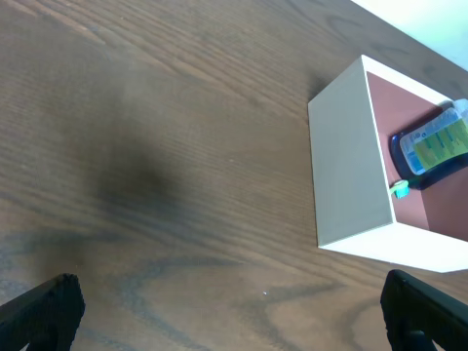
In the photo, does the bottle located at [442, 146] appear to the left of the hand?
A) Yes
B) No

B

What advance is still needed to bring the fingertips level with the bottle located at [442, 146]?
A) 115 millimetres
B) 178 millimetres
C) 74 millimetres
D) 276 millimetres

D

